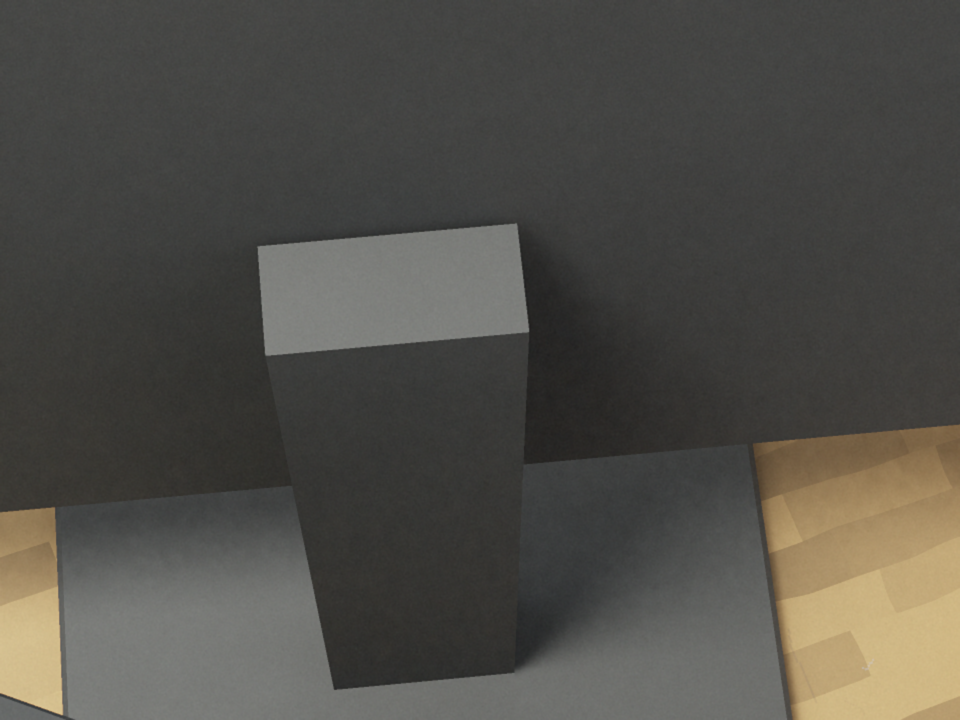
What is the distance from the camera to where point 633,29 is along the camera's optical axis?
0.482 meters

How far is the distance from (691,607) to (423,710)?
88 mm

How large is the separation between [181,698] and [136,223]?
0.936 feet

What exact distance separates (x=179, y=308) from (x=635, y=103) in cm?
12.6

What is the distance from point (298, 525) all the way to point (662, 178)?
29.9 centimetres

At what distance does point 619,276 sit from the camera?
58.7 centimetres

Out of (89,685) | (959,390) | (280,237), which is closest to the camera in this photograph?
(280,237)

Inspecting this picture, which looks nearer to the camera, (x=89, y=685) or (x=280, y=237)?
(x=280, y=237)

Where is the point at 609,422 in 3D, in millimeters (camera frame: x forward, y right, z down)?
(675, 33, 16)

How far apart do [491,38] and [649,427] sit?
219 mm

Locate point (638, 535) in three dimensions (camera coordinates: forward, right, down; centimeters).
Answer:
(81.0, 4.9, 5.4)

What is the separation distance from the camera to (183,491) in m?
0.692

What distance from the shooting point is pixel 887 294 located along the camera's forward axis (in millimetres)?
612

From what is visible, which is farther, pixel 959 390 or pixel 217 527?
pixel 217 527

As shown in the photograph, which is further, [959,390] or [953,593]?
[953,593]

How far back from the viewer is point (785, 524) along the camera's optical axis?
0.822 m

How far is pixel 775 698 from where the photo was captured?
79.0cm

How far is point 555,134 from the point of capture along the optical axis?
0.519 m

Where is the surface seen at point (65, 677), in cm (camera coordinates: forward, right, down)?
(79.3, -12.6, 9.7)

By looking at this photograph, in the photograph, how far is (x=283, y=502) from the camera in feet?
2.670

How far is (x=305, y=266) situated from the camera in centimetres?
54.9

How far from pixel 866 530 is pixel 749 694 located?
0.227ft

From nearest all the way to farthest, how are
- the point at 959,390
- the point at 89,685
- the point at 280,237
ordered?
the point at 280,237
the point at 959,390
the point at 89,685
